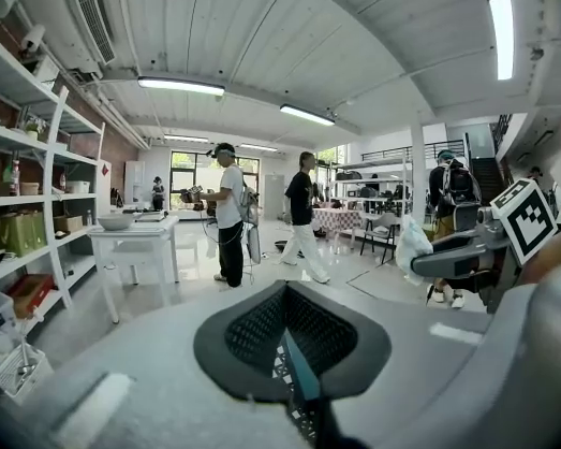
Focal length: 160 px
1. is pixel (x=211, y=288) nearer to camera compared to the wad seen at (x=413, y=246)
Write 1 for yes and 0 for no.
0
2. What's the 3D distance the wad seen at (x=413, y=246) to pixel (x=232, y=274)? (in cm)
Roughly 167.4 centimetres.
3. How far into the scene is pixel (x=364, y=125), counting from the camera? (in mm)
Depth: 3296 millimetres.
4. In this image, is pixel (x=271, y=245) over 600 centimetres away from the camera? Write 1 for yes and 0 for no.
0
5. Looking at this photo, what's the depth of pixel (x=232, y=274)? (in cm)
About 163.7 centimetres from the camera.
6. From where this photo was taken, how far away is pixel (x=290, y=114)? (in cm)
I'd say 308.1 centimetres.
